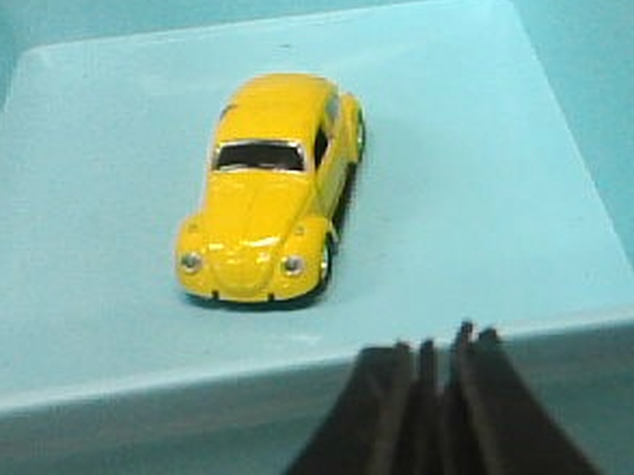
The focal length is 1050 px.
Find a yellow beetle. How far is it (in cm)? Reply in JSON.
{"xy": [257, 242], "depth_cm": 31.9}
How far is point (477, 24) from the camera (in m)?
0.464
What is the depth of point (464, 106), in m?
0.414
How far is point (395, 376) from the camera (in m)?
0.110
